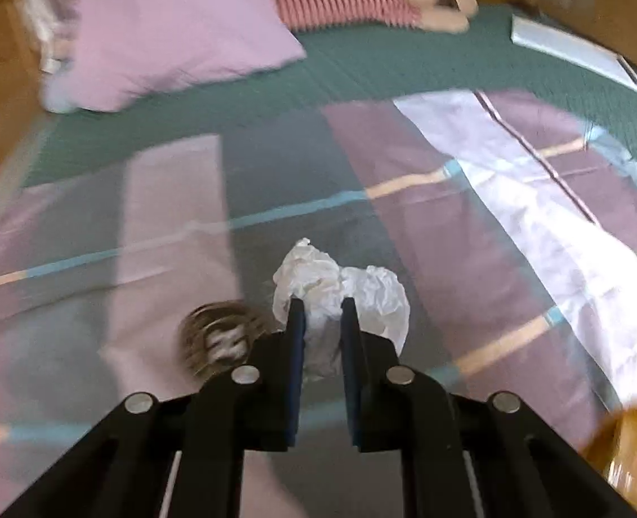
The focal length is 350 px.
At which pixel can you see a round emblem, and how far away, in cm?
(217, 340), 26.9 cm

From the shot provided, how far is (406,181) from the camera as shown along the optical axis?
14.71 inches

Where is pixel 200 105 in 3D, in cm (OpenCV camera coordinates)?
(-20.1, -25.6, 52.2)

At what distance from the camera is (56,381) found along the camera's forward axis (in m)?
0.237

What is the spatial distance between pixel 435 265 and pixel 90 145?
1.862 ft

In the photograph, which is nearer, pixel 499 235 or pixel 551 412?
pixel 551 412

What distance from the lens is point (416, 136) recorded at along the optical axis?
42.8cm

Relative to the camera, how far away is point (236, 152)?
1.395 feet

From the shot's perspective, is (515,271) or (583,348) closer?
(583,348)

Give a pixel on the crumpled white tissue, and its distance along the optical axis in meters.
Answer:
(334, 295), 0.120 meters

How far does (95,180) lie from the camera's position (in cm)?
40.8

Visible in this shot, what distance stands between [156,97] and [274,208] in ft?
1.362

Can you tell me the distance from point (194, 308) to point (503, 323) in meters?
0.266

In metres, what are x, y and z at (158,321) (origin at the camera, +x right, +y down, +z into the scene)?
(-0.138, 0.056, 0.276)

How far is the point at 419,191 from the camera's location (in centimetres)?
36.4

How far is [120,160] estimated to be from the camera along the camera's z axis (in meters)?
0.438

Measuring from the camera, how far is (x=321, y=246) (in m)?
0.326

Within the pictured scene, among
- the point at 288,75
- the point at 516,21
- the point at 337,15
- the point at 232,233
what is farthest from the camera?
the point at 516,21

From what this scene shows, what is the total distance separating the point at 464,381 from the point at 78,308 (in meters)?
0.356
